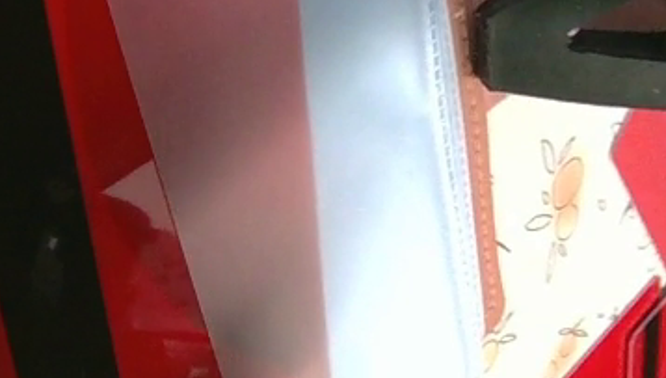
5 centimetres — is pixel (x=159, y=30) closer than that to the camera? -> No
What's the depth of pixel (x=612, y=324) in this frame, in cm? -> 22.6 centimetres
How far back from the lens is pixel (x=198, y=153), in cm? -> 8.7 centimetres
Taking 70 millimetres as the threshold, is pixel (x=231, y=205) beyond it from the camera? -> Yes
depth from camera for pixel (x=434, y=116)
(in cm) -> 12.8 centimetres
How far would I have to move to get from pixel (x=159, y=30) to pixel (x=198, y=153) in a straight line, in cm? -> 1.4 centimetres
